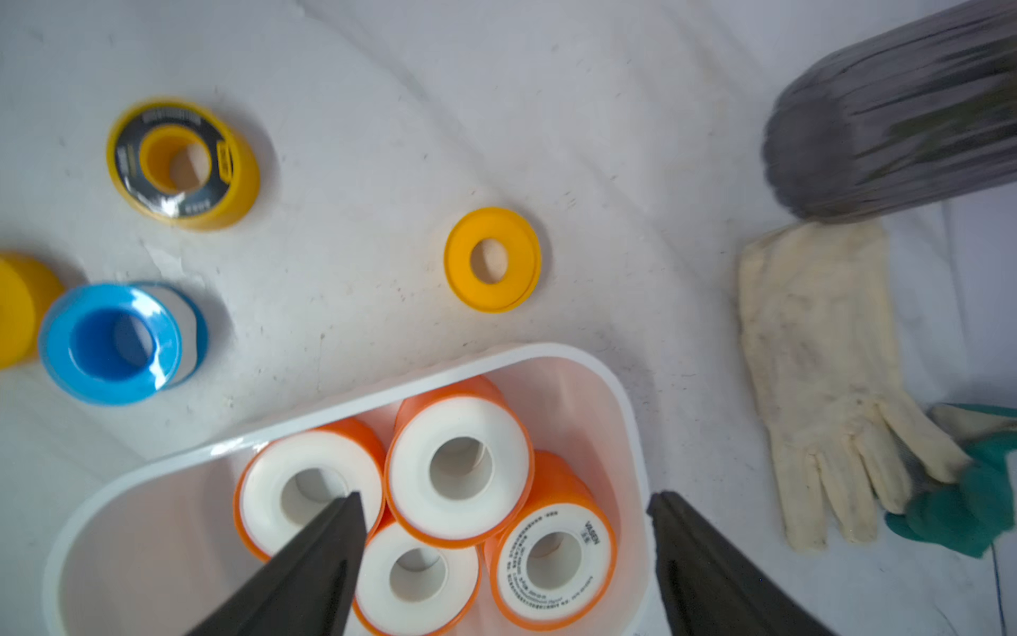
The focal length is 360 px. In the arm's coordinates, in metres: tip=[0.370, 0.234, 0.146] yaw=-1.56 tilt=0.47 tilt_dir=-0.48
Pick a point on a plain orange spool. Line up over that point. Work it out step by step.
Plain orange spool: pixel (365, 438)
Going straight down, the gripper lands at: (466, 414)
Offset right in the picture ≈ -0.050 m
Offset up in the picture ≈ -0.021 m
Picture right, in the arm's axes = (cos(yaw), sin(yaw)) = (cos(-1.56), sin(-1.56)) = (0.011, -1.000)
Picture up, in the arm's axes = (-sin(yaw), cos(yaw)) = (1.000, 0.011)
Move = offset right × picture right + offset up × picture up = -0.050 × (0.011, -1.000) + (-0.021) × (1.000, 0.011) = (-0.022, 0.050) m
Goal = tip + move = (0.370, 0.234) + (-0.022, 0.050) = (0.348, 0.284) m
Distance to move = √((-0.022)² + 0.050²) = 0.055 m
Lined up already (within 0.02 m)? 0.055 ≥ 0.02, so no
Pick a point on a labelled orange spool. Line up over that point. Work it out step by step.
Labelled orange spool: pixel (552, 557)
Going straight down, the gripper lands at: (466, 414)
Offset right in the picture ≈ 0.050 m
Offset up in the picture ≈ -0.082 m
Picture right, in the arm's axes = (cos(yaw), sin(yaw)) = (cos(-1.56), sin(-1.56)) = (0.011, -1.000)
Picture up, in the arm's axes = (-sin(yaw), cos(yaw)) = (1.000, 0.011)
Move = offset right × picture right + offset up × picture up = 0.050 × (0.011, -1.000) + (-0.082) × (1.000, 0.011) = (-0.081, -0.051) m
Goal = tip + move = (0.370, 0.234) + (-0.081, -0.051) = (0.289, 0.183) m
Distance to move = √((-0.081)² + (-0.051)²) = 0.096 m
Lined up already (within 0.02 m)? 0.096 ≥ 0.02, so no
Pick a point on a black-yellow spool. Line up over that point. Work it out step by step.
Black-yellow spool: pixel (160, 131)
Going straight down, the gripper lands at: (466, 414)
Offset right in the picture ≈ -0.140 m
Offset up in the picture ≈ 0.124 m
Picture right, in the arm's axes = (cos(yaw), sin(yaw)) = (cos(-1.56), sin(-1.56)) = (0.011, -1.000)
Picture up, in the arm's axes = (-sin(yaw), cos(yaw)) = (1.000, 0.011)
Move = offset right × picture right + offset up × picture up = -0.140 × (0.011, -1.000) + 0.124 × (1.000, 0.011) = (0.122, 0.141) m
Goal = tip + move = (0.370, 0.234) + (0.122, 0.141) = (0.492, 0.375) m
Distance to move = √(0.122² + 0.141²) = 0.186 m
Lined up already (within 0.02 m)? 0.186 ≥ 0.02, so no
